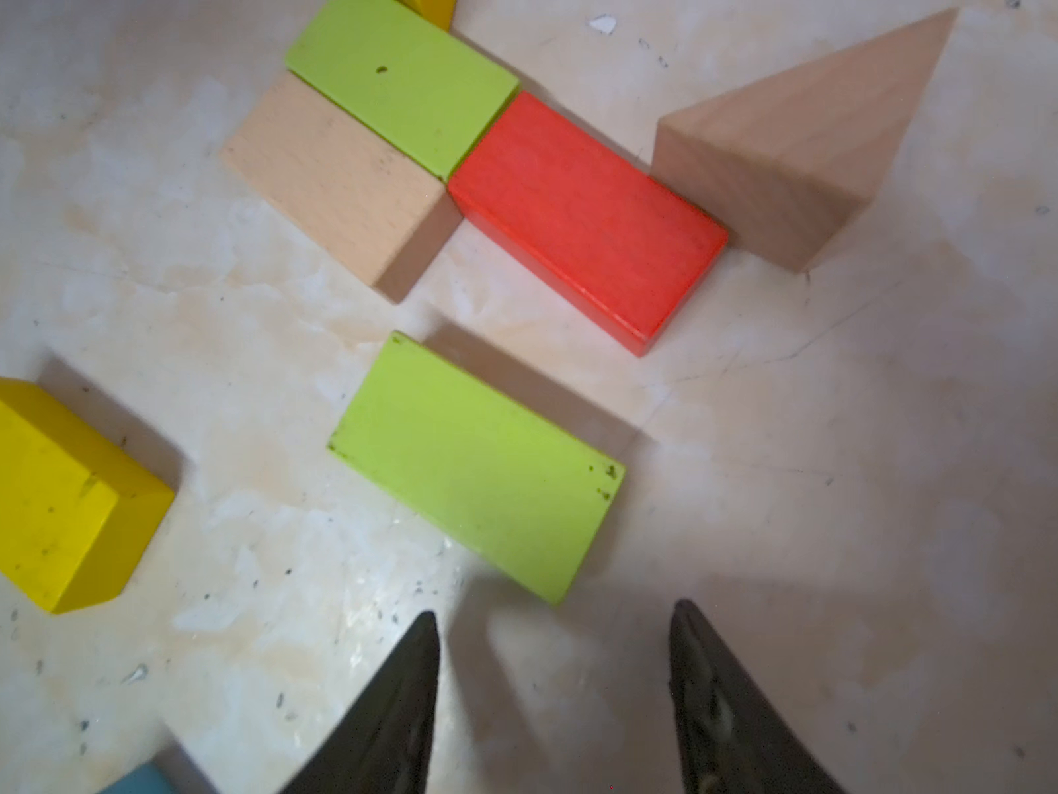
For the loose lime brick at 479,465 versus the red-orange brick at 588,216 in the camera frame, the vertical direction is down.
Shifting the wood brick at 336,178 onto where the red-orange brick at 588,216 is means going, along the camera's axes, 6 centimeters right, 1 centimeter down and 1 centimeter back.
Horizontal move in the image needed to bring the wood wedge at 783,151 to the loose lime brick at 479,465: left.
